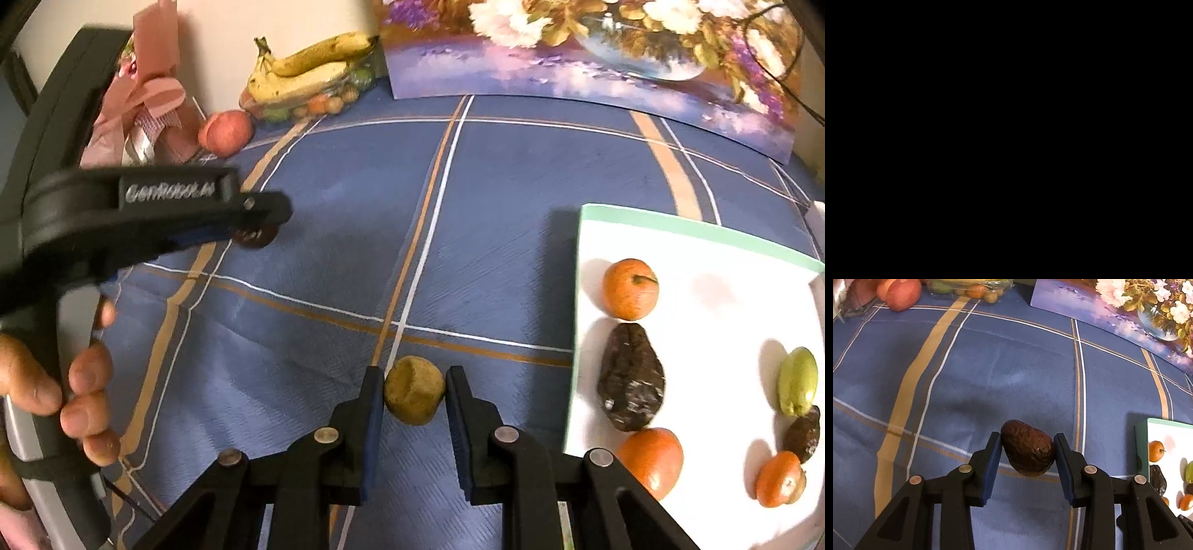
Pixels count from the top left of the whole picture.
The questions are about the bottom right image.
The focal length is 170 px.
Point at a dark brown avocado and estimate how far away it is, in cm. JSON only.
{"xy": [1027, 451], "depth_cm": 9.7}
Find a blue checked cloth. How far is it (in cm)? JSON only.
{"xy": [973, 374], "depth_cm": 20.9}
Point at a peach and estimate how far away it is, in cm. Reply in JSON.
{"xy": [902, 292], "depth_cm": 20.9}
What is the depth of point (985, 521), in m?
0.134
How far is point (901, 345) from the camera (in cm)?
20.5
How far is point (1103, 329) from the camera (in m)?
0.327
